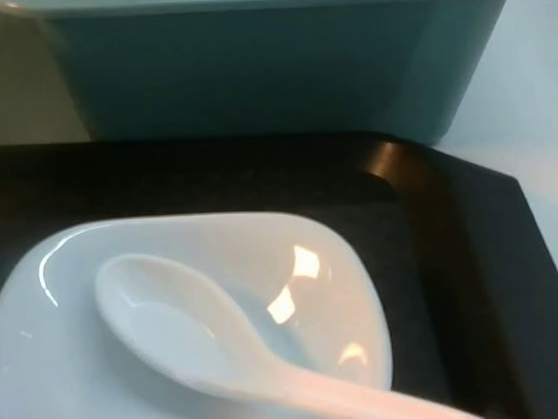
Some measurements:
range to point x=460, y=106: 45 centimeters
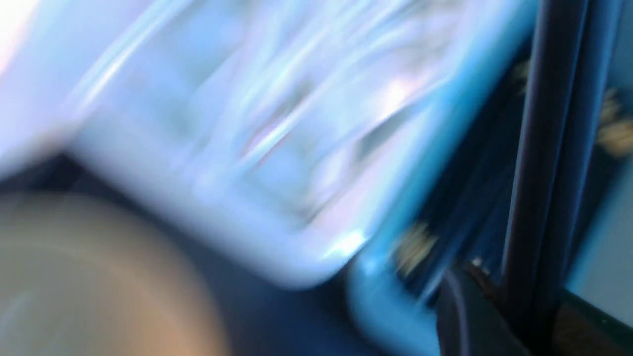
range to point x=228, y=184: 30 centimeters
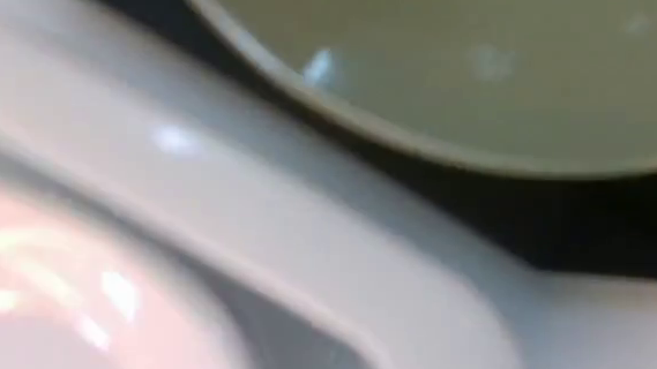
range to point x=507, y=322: 31 centimeters
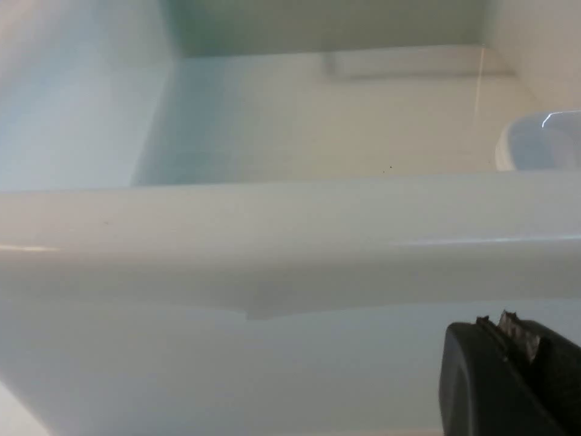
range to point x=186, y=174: 42 centimeters
